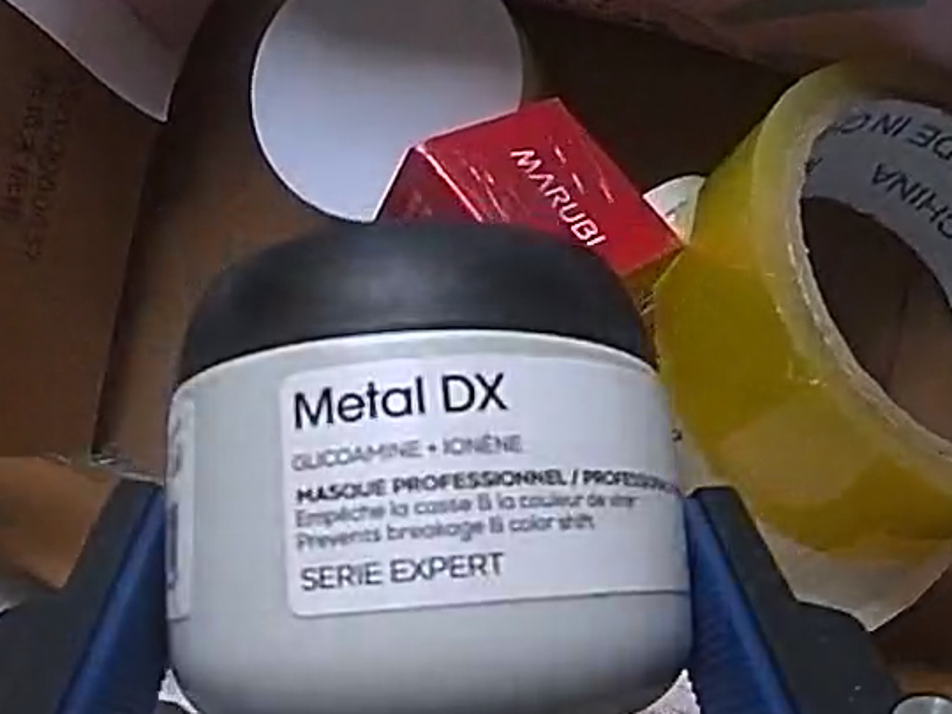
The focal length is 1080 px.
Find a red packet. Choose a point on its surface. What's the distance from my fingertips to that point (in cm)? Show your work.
Where the fingertips would meet: pixel (428, 532), depth ≈ 12.9 cm
Red packet: pixel (529, 166), depth ≈ 20.0 cm
Forward = object depth − fingertip depth = 20.0 − 12.9 = 7.1 cm
Right of the fingertips ≈ 1.9 cm
Down from the fingertips ≈ -4.9 cm
Total distance = √(forward² + right² + down²) = √(7.1² + 1.9² + (-4.9)²) = 8.8 cm
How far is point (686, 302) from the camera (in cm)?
19.6
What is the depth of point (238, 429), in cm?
9.4
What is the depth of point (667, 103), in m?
0.264
